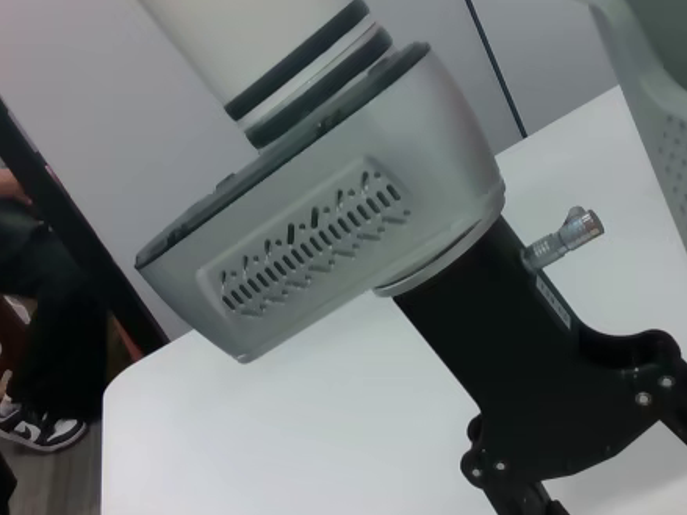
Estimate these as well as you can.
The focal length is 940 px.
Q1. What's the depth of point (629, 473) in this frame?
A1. 42.2 cm

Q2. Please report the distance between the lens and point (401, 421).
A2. 53.6 cm

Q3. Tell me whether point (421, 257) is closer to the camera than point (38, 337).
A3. yes

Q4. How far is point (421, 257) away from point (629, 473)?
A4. 20.6 cm

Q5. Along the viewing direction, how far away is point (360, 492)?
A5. 50.2 cm

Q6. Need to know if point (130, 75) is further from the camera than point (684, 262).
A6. yes

